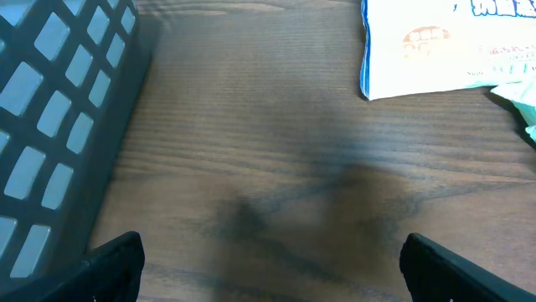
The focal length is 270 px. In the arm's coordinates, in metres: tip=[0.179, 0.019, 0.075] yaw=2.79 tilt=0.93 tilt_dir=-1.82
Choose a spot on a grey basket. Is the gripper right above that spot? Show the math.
Grey basket: at (75, 61)
Where the gripper would land: (285, 265)
Gap right in the image ~ -0.119 m
Gap up in the image ~ 0.107 m
Image right, in the arm's axes = (cos(yaw), sin(yaw)) = (cos(2.79), sin(2.79)) = (-0.939, 0.344)
Image up, in the arm's axes = (-sin(yaw), cos(yaw)) = (-0.344, -0.939)
Move = gap right * image right + gap up * image up = -0.119 * (-0.939, 0.344) + 0.107 * (-0.344, -0.939) = (0.075, -0.141) m
New position = tip + move = (0.179, 0.019) + (0.075, -0.141) = (0.254, -0.122) m
Length of the move = sqrt(0.075**2 + (-0.141)**2) = 0.160 m
Lined up (within 0.02 m)? 0.160 >= 0.02, so no
